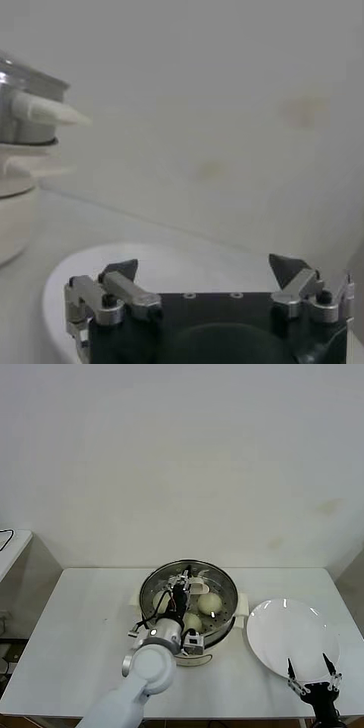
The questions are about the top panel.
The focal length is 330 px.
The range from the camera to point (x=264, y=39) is 64 cm.
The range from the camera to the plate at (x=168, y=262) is 49 cm.
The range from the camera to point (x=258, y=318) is 15 cm.
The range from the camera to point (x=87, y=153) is 68 cm.
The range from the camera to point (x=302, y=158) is 68 cm.
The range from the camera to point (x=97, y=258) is 43 cm.
